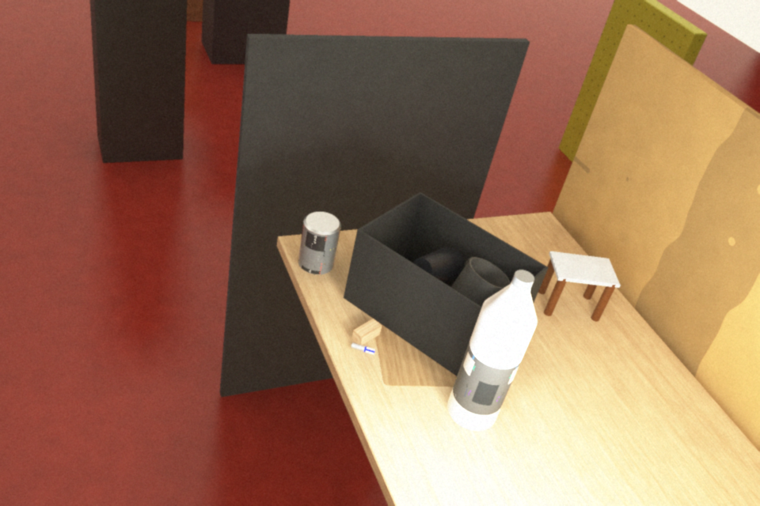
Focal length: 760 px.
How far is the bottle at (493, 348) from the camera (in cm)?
115.4
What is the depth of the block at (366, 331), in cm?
139.7
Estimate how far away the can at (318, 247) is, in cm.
153.2
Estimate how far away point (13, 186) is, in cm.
296.3
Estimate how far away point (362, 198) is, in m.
2.036
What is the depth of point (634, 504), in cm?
123.2
